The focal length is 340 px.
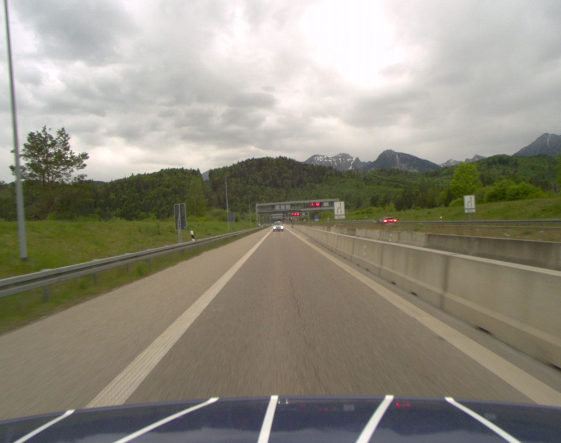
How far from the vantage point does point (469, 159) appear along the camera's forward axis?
1950 inches

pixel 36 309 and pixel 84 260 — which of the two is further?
pixel 84 260

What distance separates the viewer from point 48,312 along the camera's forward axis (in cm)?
664

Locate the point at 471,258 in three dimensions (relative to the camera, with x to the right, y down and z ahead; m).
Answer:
(6.37, 1.25, 11.48)

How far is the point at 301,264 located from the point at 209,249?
1046 centimetres

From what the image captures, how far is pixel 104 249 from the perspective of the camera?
1836cm

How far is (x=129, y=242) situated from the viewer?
2185 cm

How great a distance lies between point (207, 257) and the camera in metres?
17.3

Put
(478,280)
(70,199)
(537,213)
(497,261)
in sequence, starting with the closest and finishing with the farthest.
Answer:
(478,280)
(497,261)
(70,199)
(537,213)

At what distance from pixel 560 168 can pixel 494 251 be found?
132ft

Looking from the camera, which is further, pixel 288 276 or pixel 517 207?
pixel 517 207

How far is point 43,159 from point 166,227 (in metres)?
13.0

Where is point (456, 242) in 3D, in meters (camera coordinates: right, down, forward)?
(6.48, 0.77, 12.68)

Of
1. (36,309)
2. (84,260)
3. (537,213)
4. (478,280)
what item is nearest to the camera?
(478,280)

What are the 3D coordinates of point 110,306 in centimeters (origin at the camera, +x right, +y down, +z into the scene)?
(-362, 181, 716)

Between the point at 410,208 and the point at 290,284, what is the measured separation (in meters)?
73.3

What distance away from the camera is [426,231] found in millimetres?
16074

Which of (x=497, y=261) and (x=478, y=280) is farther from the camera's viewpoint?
(x=497, y=261)

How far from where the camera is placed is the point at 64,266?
12.5 meters

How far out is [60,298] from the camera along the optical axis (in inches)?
305

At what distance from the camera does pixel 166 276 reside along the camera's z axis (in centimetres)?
1108

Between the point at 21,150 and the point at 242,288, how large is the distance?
2395cm

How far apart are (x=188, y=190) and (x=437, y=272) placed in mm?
77045
